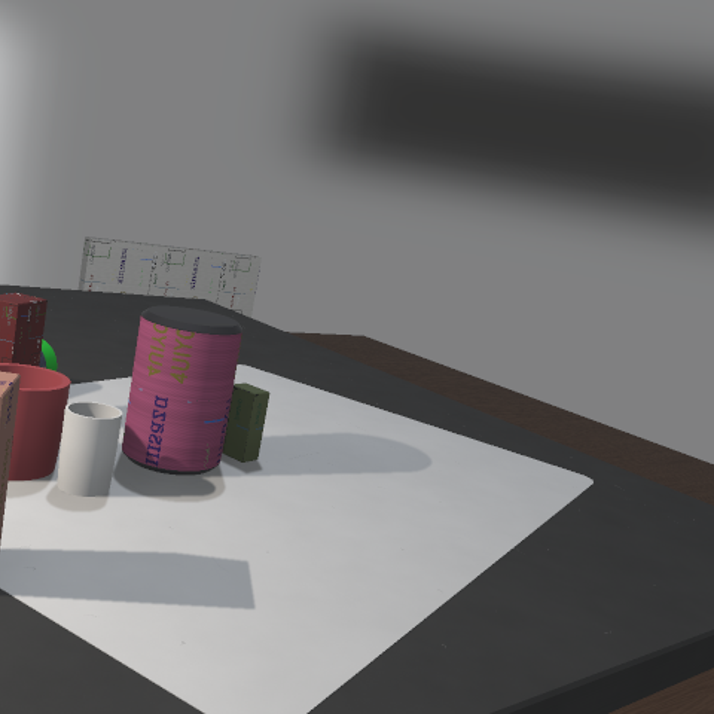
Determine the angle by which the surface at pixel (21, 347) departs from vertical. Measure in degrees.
0
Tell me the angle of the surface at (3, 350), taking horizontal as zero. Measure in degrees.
90
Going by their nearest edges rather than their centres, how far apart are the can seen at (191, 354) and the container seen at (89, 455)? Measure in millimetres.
39
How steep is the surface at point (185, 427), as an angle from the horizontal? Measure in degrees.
90
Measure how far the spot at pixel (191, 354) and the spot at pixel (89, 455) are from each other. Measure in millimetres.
100
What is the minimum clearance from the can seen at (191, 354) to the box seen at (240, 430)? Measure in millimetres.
11
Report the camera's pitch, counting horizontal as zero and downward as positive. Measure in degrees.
10
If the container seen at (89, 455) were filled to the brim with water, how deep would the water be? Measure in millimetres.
50
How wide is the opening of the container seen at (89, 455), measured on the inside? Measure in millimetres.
33
